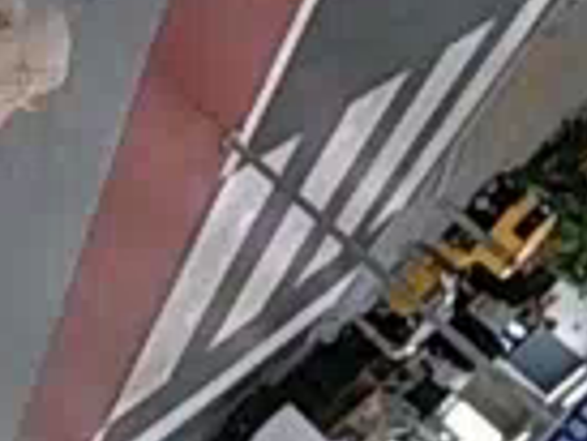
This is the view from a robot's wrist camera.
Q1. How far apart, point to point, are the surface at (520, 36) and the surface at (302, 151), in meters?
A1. 2.63 m

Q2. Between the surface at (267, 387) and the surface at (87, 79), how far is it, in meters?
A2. 7.40 m

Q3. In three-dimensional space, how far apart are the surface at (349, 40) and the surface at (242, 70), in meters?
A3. 0.83 m

